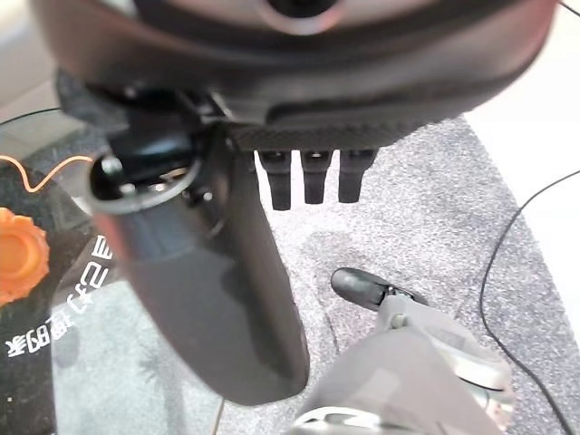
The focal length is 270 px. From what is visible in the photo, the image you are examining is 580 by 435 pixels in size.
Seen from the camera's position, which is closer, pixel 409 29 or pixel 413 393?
pixel 409 29

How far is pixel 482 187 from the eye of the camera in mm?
563

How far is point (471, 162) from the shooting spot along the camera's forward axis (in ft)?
1.90

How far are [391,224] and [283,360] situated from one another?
556 millimetres

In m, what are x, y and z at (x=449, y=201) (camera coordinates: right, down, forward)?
(0.331, -0.045, 0.571)

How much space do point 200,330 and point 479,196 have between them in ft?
2.12

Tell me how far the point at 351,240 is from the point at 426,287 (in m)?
0.17

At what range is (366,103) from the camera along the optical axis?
5.0 centimetres

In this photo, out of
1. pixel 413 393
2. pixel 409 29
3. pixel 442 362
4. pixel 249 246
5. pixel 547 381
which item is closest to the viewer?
pixel 409 29

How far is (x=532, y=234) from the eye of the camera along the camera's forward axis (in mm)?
527

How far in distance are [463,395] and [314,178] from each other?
0.15 metres

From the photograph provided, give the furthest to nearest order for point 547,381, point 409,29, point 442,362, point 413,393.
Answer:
point 547,381, point 442,362, point 413,393, point 409,29

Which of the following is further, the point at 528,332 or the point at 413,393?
the point at 528,332

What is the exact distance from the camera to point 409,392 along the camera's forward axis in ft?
0.47

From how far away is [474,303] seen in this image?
524 millimetres

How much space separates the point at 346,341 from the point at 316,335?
61mm

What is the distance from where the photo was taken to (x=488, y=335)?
507 millimetres

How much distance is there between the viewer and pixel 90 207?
0.05 meters

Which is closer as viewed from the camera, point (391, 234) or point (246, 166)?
point (246, 166)

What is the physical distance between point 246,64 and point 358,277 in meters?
0.56

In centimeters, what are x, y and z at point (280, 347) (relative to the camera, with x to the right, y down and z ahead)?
(-0.3, 3.5, 7.7)

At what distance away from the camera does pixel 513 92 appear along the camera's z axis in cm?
59.0

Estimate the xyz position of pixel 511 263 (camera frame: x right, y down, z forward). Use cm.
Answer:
(42.5, 7.7, 52.5)
